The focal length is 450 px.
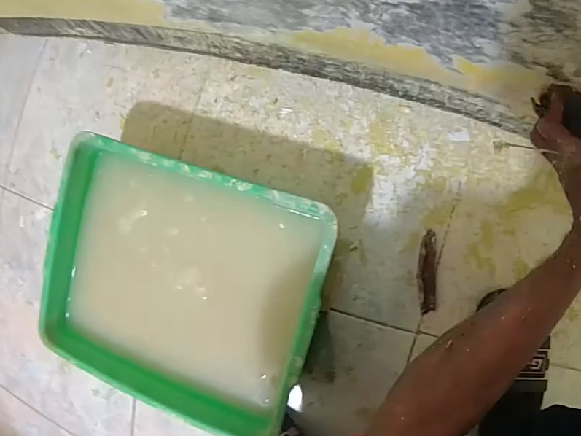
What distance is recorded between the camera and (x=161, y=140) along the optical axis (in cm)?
65.6

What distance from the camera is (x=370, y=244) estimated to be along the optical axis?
584 millimetres

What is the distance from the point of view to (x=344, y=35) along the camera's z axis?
43.0cm

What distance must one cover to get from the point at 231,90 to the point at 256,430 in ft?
1.503

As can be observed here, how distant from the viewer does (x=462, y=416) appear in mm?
306

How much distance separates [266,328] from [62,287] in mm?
314

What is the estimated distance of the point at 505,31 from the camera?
29.4 centimetres

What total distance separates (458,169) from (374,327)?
9.42 inches

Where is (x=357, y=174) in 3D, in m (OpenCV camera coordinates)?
(0.089, -0.057, 0.588)

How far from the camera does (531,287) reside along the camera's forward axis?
325 mm

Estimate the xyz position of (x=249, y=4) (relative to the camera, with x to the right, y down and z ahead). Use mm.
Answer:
(-51, -213, 416)

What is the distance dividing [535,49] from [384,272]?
35.2 cm

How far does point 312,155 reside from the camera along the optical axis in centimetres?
60.1

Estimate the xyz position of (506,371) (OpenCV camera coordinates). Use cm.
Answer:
(16.7, 12.4, 31.1)

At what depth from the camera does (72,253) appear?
0.597m

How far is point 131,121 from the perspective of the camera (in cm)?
67.1
